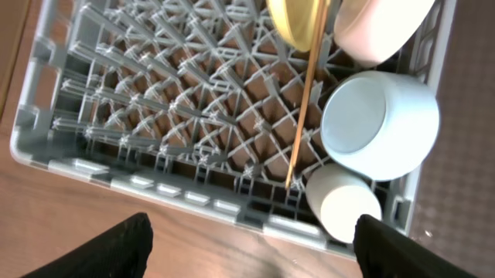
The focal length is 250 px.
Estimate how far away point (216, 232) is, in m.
0.381
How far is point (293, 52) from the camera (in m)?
0.354
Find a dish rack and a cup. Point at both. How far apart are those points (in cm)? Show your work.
Dish rack: pixel (164, 126), depth: about 38.7 cm
Cup: pixel (341, 197), depth: about 24.3 cm
Difference in the image plane: about 23.3 cm
Depth difference = 38.7 - 24.3 = 14.4 cm
Total distance = sqrt(difference in the image plane^2 + depth difference^2) = sqrt(23.3^2 + 14.4^2) = 27.4 cm
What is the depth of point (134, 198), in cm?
41.0
